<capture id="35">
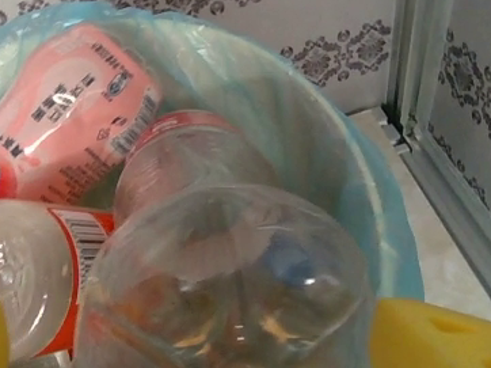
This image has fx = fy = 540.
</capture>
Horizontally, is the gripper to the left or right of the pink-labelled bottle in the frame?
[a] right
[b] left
a
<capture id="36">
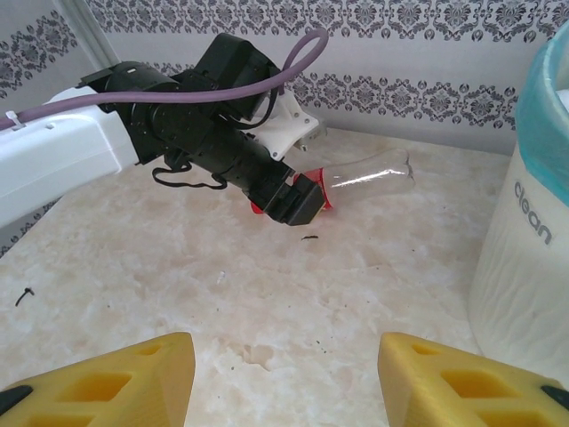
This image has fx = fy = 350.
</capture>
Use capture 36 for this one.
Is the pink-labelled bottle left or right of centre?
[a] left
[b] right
b
